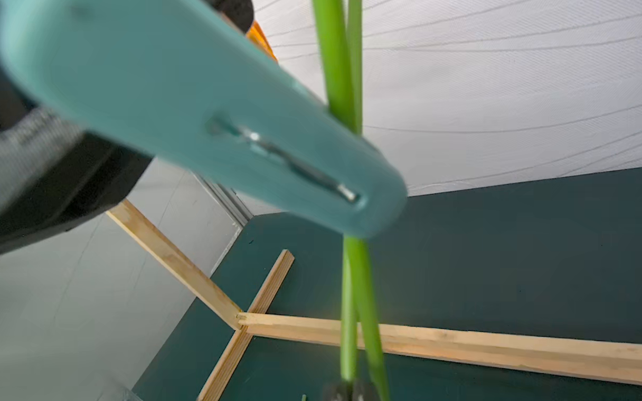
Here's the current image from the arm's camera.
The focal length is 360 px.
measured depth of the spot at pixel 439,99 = 50cm.
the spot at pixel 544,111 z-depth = 44cm.
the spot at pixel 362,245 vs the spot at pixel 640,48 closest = The spot at pixel 362,245.
